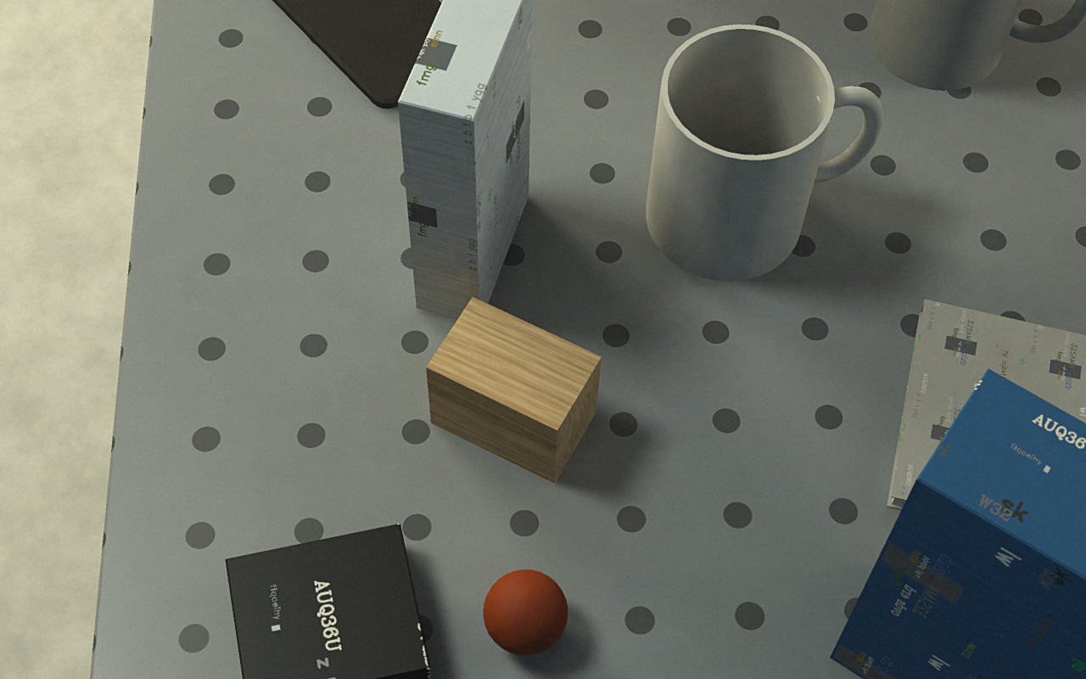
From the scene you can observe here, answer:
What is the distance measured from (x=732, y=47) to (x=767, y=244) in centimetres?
10.4

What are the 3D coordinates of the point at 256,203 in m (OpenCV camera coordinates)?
(-0.158, -0.075, 0.912)

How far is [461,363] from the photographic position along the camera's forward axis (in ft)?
2.610

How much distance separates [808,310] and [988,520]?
28.8 centimetres

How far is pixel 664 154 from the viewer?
837mm

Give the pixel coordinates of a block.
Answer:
(513, 389)

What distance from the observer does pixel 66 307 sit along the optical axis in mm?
1936

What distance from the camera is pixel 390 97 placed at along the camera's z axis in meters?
0.941

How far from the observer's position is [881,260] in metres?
0.900

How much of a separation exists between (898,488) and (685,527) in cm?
10.7

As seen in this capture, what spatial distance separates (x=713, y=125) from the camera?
0.907 m

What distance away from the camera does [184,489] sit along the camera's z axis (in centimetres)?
82.2

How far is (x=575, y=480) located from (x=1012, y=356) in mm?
237

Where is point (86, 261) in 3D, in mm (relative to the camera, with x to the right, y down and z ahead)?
(-546, -93, 1969)

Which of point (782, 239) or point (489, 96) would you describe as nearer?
point (489, 96)

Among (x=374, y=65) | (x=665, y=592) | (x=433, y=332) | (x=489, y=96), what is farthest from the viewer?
(x=374, y=65)

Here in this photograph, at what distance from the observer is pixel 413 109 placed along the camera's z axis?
730mm

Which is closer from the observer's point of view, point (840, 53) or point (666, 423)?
point (666, 423)

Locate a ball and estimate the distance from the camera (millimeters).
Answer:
[525, 612], 751 millimeters
